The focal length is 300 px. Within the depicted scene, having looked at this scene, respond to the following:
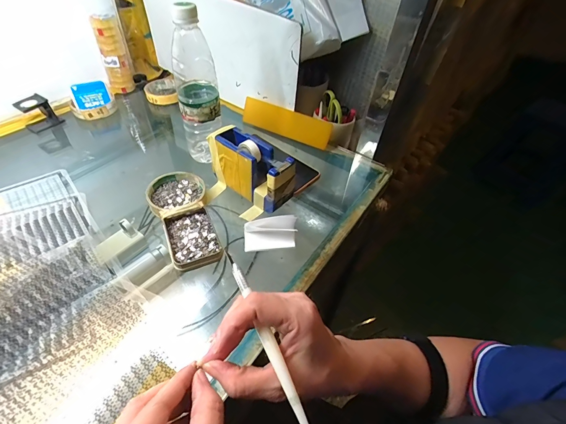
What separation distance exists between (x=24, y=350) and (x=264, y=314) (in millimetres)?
259

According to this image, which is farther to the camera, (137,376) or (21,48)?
(21,48)

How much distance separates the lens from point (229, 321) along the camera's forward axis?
0.699ft

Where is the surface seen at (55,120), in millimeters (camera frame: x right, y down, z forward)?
(-439, -178, 583)

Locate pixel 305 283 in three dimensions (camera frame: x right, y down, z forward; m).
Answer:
(0.029, 0.090, 0.380)

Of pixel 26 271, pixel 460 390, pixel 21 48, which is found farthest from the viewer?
pixel 21 48

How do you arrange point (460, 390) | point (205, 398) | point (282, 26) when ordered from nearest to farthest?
point (205, 398) → point (460, 390) → point (282, 26)

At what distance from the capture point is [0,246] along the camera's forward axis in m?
0.375

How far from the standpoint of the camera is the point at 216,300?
56.1cm

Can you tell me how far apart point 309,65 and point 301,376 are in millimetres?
581

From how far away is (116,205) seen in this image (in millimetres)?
684

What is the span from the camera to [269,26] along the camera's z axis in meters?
0.509

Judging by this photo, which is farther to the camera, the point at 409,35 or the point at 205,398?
the point at 409,35

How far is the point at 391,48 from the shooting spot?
0.452m

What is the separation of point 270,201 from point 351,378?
250 millimetres

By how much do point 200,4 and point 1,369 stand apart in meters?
0.627

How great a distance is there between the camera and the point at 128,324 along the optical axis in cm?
31.3

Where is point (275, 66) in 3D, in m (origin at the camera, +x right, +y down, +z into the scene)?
(-0.014, -0.265, 0.550)

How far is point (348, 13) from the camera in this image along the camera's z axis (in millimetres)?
518

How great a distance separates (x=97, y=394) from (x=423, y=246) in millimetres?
1460

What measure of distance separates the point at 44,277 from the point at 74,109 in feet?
1.313

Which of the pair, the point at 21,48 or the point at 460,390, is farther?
the point at 21,48

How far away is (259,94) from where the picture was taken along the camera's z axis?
61.5 cm
